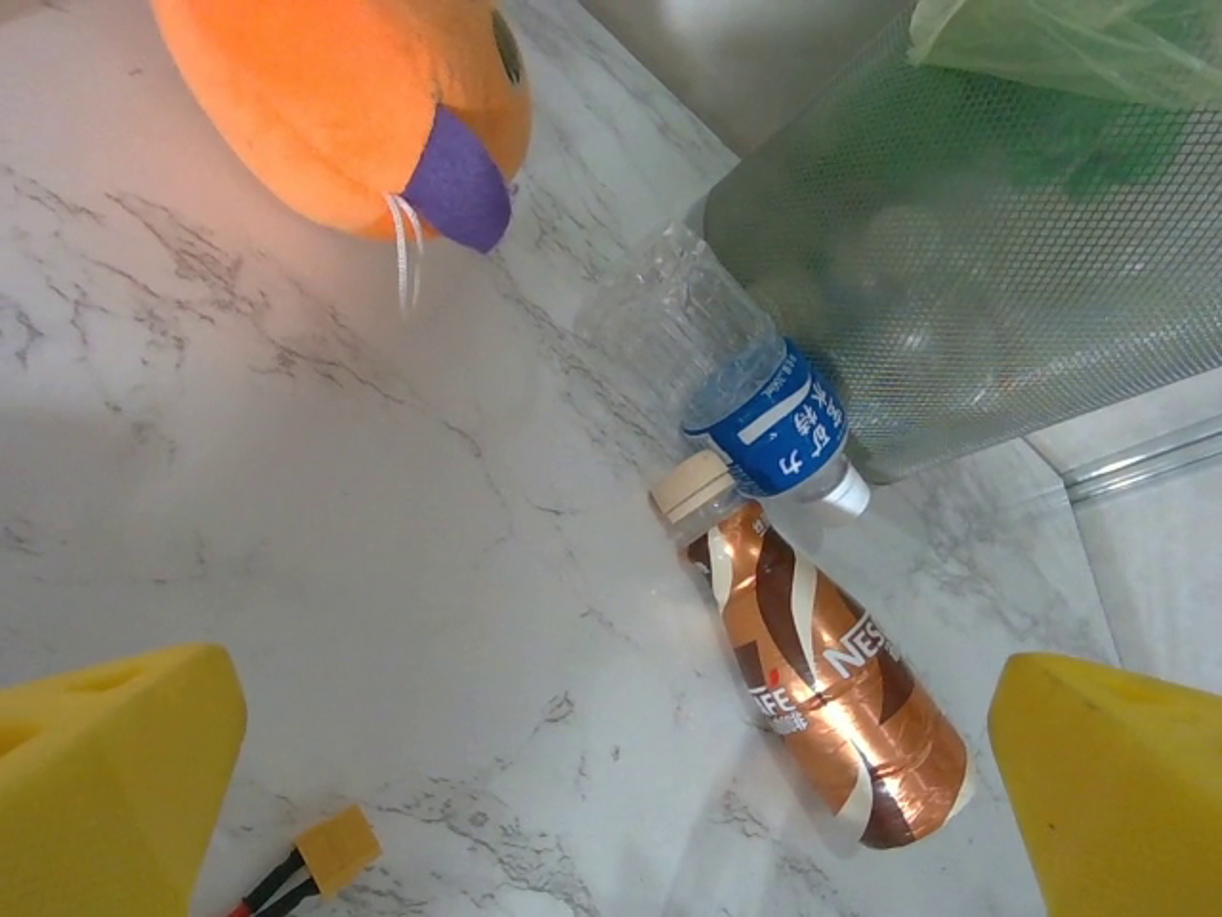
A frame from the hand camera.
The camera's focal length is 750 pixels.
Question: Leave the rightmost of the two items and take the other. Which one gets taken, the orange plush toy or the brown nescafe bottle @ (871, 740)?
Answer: The orange plush toy.

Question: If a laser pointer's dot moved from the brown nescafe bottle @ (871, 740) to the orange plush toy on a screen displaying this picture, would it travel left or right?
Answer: Left.

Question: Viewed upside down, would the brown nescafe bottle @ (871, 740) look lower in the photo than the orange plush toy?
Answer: No.

